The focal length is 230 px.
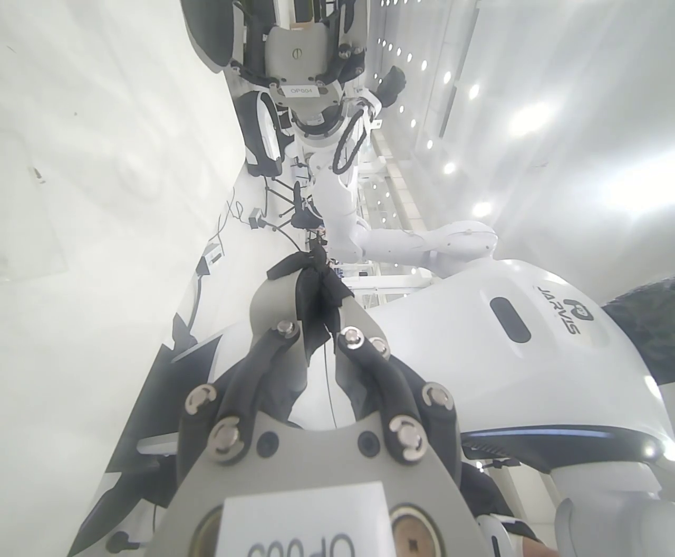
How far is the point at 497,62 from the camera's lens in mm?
4181

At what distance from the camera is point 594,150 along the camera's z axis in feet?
10.427

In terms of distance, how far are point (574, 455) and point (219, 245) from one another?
1.927 m

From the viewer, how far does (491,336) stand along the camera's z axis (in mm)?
321

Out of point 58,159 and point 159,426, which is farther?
point 159,426

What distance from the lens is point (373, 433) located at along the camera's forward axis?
62 millimetres

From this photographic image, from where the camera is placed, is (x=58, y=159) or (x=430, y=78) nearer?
(x=58, y=159)

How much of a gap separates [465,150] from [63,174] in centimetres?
634.7

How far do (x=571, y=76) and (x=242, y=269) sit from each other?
5130mm

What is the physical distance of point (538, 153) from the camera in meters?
3.786

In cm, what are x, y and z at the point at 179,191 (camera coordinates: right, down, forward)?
(-22.9, -13.4, 37.2)

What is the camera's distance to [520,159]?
4.042 metres

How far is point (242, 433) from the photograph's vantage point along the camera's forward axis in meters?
0.060

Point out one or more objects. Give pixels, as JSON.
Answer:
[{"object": "strand", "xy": [328, 384]}]

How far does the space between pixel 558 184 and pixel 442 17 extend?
4.051 metres

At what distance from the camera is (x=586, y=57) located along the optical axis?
3.107 metres

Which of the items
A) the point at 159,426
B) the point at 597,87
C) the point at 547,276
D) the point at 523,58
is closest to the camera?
the point at 547,276

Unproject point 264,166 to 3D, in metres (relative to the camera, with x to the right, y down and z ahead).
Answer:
(-0.594, -1.090, 2.321)
